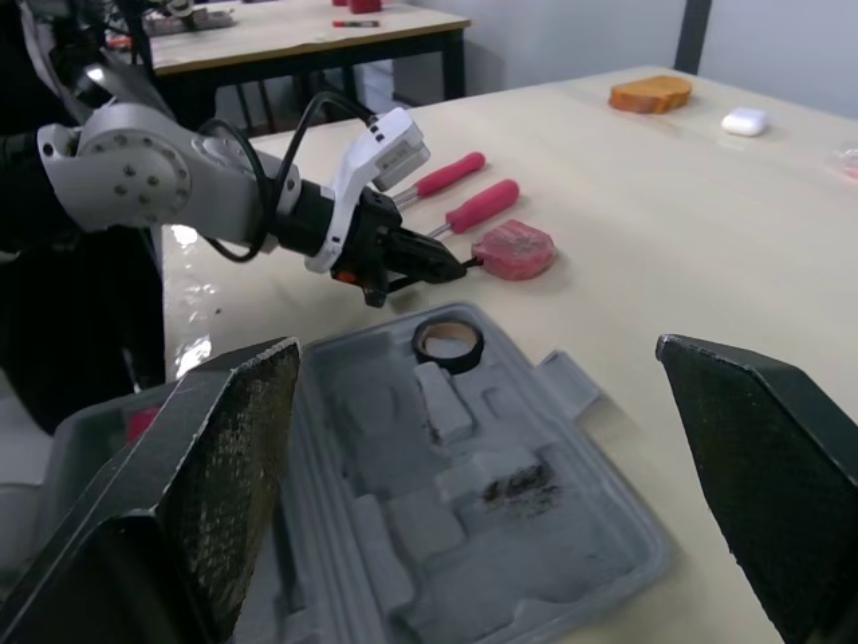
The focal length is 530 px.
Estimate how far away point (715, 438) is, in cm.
8.2
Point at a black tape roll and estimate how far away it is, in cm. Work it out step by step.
Location: (439, 328)
Edges: (414, 332), (481, 355)
Span in the image = sqrt((481 - 414)^2 + (355 - 332)^2) = 71 px
Real span ≈ 4.6 cm
Depth = focal length * real span / span in the image = 530 * 4.6 / 71 = 34.3 cm
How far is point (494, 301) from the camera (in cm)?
39.6
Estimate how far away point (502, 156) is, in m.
0.617
